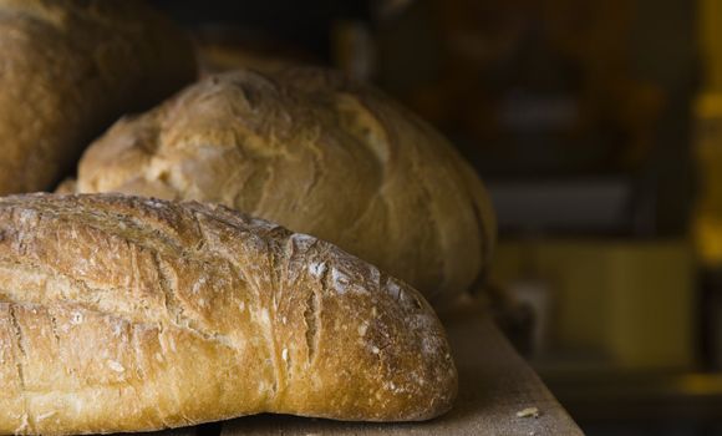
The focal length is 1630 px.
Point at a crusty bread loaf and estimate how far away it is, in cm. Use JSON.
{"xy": [309, 170], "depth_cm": 96.6}
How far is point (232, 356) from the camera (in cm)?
79.1
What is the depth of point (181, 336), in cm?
78.9
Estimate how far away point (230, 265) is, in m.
0.809
